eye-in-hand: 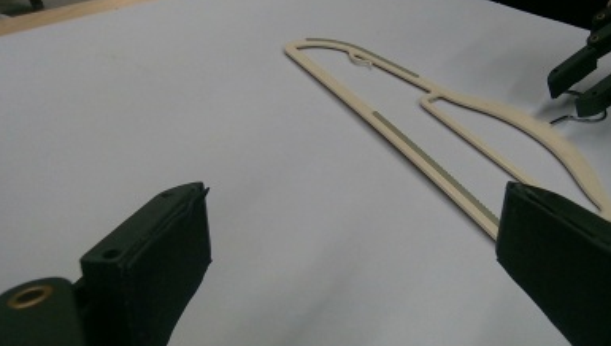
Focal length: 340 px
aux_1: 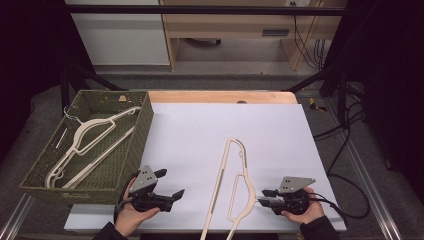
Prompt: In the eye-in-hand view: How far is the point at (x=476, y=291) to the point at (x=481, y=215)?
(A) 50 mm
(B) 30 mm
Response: A

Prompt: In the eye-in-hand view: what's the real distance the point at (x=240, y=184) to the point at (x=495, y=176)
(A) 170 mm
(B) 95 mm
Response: A

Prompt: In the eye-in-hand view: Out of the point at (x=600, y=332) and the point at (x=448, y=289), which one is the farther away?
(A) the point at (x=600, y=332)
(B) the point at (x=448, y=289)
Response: B

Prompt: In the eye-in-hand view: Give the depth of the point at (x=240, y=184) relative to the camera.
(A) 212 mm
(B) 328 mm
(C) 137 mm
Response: A

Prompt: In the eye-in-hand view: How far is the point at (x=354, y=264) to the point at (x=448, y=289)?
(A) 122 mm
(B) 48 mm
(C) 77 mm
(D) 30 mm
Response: B

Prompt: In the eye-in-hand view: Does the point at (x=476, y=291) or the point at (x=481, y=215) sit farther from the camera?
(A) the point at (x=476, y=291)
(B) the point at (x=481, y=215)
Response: B

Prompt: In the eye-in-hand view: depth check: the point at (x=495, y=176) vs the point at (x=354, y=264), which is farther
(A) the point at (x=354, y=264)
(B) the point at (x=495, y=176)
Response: B

